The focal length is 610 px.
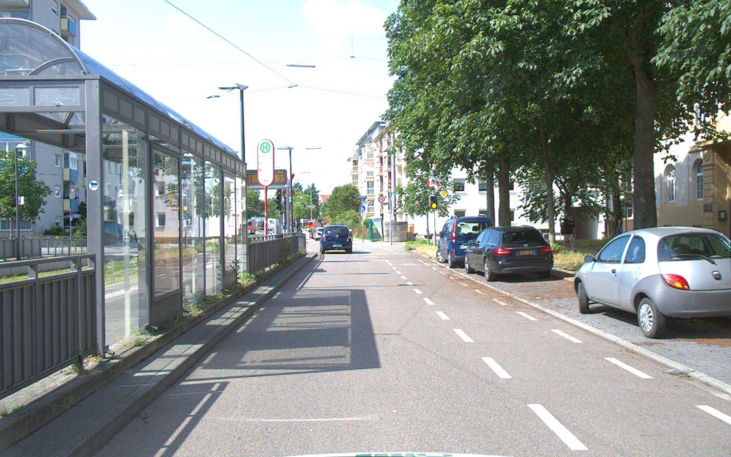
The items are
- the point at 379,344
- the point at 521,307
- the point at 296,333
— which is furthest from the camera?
the point at 521,307

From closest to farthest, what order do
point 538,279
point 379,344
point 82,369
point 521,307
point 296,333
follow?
point 82,369, point 379,344, point 296,333, point 521,307, point 538,279

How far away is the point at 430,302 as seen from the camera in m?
12.4

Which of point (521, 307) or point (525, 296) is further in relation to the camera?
point (525, 296)

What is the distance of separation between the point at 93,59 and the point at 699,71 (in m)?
9.59

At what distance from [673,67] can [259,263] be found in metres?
10.3

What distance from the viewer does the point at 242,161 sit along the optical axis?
14.8 meters

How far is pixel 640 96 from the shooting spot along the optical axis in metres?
16.7

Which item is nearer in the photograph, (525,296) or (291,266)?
(525,296)

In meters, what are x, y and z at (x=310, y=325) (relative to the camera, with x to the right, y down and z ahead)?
(-0.94, 1.49, 9.52)

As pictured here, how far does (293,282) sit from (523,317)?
7.73 metres

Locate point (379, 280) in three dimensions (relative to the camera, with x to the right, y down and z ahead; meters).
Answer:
(0.23, 1.52, 17.65)

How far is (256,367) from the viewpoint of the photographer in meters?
6.65

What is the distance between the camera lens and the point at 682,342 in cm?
797

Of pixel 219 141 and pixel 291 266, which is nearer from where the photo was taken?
pixel 219 141

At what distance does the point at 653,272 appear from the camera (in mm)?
8413

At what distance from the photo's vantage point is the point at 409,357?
24.2 ft

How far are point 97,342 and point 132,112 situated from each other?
7.85ft

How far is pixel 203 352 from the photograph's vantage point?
23.4ft

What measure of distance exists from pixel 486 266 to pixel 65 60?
12.9m

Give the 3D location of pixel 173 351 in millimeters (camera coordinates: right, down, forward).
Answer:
(-2211, 1351, 6873)

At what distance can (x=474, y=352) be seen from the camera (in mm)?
7617

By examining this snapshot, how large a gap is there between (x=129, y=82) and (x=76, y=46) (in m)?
1.54
